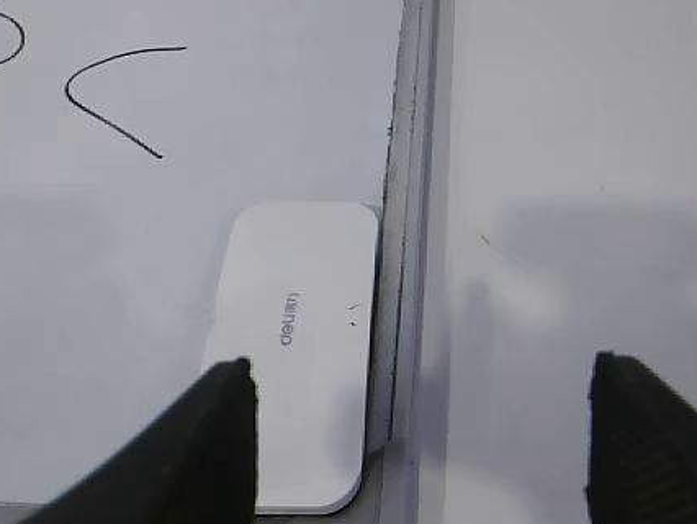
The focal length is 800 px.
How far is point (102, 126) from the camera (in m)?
0.414
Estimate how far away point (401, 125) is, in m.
0.410
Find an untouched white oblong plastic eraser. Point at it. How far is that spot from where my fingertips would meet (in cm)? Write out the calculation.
Where the fingertips would meet: pixel (419, 412), depth ≈ 12.1 cm
Untouched white oblong plastic eraser: pixel (295, 297), depth ≈ 31.6 cm
Forward = object depth − fingertip depth = 31.6 − 12.1 = 19.5 cm
Right of the fingertips ≈ -5.1 cm
Down from the fingertips ≈ -0.4 cm
Distance = √(forward² + right² + down²) = √(19.5² + (-5.1)² + (-0.4)²) = 20.2 cm
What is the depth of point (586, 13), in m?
0.473
